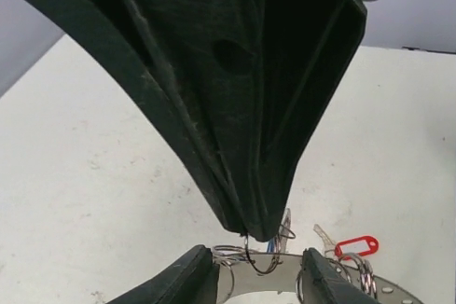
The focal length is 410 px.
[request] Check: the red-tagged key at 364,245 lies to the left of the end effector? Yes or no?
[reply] no
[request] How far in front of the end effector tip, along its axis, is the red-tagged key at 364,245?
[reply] ~16.5 centimetres
